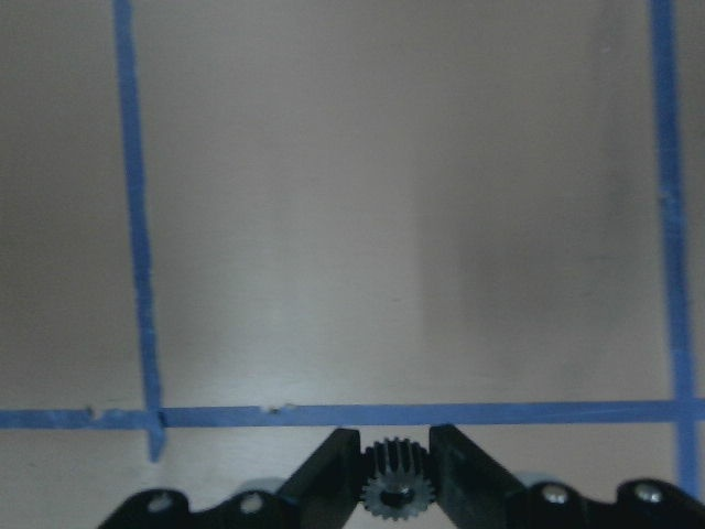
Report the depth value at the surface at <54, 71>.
~0.251 m
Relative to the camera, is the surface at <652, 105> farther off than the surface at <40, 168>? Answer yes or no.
No
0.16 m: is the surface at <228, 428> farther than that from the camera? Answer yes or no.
Yes
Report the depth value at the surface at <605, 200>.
~0.224 m
